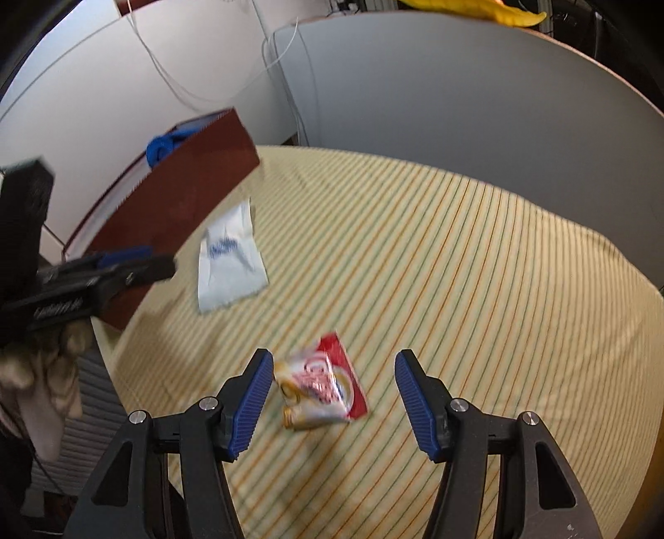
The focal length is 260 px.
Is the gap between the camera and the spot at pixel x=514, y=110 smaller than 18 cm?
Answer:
no
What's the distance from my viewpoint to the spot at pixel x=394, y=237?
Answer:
22.2 cm
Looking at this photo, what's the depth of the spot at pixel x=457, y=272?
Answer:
19.3 cm
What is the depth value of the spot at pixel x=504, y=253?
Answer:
19.1 cm
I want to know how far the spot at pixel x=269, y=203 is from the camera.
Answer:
28.4 cm
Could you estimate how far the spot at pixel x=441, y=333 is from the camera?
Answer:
17.3 cm
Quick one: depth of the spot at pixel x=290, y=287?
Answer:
21.8 cm
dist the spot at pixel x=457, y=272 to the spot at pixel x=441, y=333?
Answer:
5.5 cm
